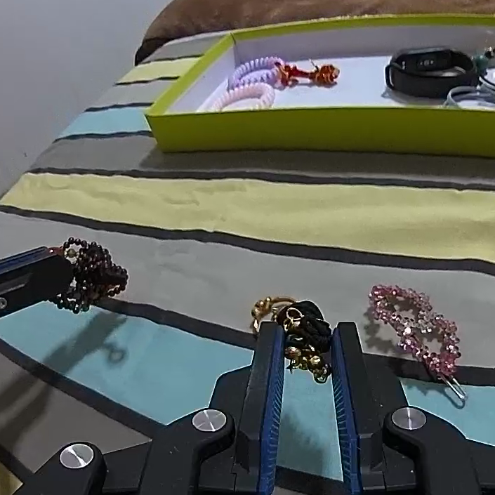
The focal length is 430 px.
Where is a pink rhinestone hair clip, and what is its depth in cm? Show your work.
Position in the image: (405, 309)
Edge pixels: (409, 354), (445, 318)
Size in pixels = sqrt((445 - 409)**2 + (354 - 318)**2) = 51 px
Real size ~ 2.0 cm
Depth = focal length * real size / size in pixels = 430 * 2.0 / 51 = 16.9 cm
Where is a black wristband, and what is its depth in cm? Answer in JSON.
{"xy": [432, 62], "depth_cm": 29.9}
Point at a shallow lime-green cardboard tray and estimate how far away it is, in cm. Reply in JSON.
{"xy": [374, 128], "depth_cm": 23.9}
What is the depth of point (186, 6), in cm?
81.0
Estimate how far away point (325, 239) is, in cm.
21.3
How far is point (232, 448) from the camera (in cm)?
7.1
